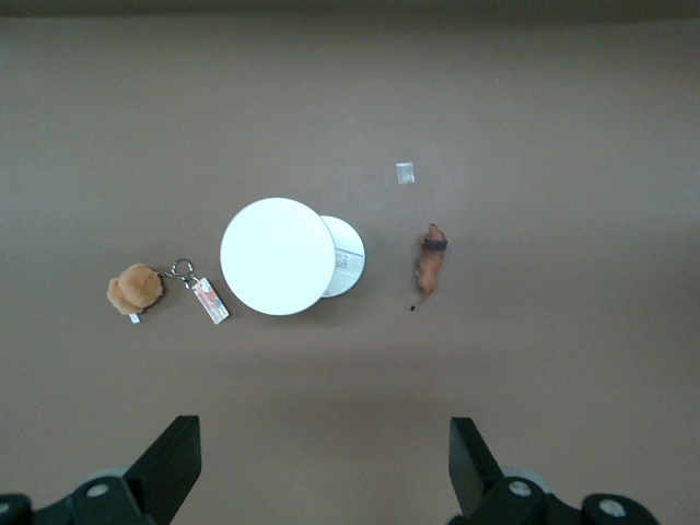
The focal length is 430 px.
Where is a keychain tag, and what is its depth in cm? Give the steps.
Location: (209, 301)
Opposite edges: (197, 281), (223, 320)
Size in the image = √((223 − 197)² + (320 − 281)²) = 47 px
Actual size ≈ 7.3 cm
Distance from the camera = focal length × actual size ÷ size in the image = 430 × 7.3 ÷ 47 = 66.8 cm
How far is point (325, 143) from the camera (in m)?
0.64
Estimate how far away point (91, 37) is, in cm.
64.8
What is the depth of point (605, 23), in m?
0.62
